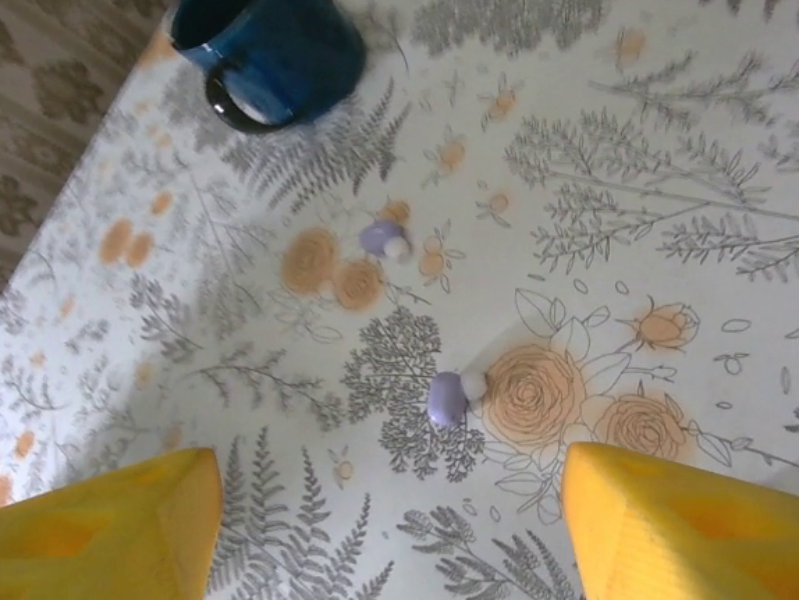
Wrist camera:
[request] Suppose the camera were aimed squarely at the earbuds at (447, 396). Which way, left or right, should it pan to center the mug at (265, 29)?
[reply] left
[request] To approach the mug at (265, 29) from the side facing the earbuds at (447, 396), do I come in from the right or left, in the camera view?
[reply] right
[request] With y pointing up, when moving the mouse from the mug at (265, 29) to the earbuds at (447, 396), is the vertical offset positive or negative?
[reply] negative
